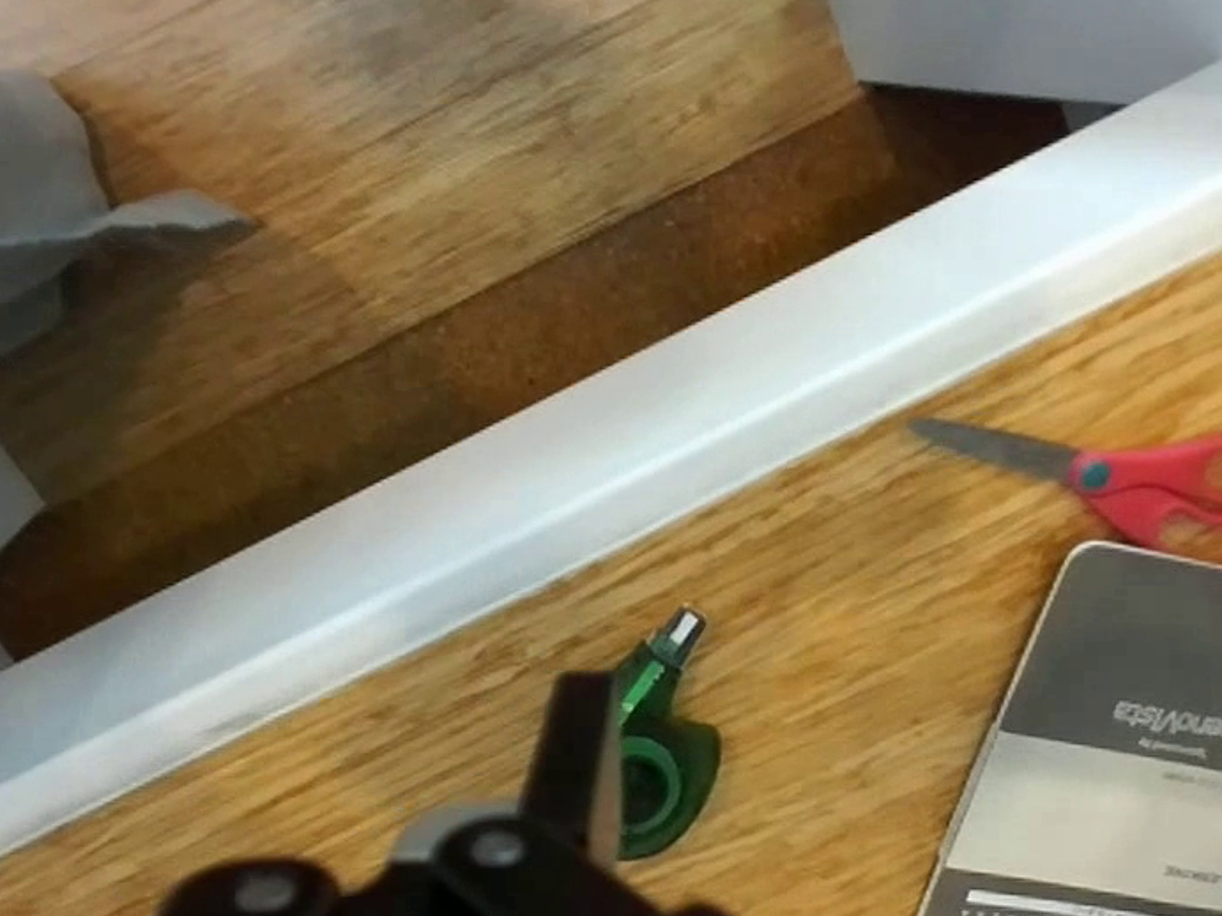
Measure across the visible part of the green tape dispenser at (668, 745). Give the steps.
Actual span ≈ 7.2 cm
Edge pixels: (666, 625), (671, 844)
Span in pixels = √((671 − 666)² + (844 − 625)²) = 219 px
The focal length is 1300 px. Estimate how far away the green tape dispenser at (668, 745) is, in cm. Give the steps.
Depth = focal length × actual span / span in pixels = 1300 × 7.2 / 219 = 42.7 cm
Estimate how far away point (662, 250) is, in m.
1.097
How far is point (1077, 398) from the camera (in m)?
0.397
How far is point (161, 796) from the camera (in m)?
0.395
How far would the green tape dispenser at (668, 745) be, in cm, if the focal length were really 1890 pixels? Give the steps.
Depth = focal length × actual span / span in pixels = 1890 × 7.2 / 219 = 62.1 cm
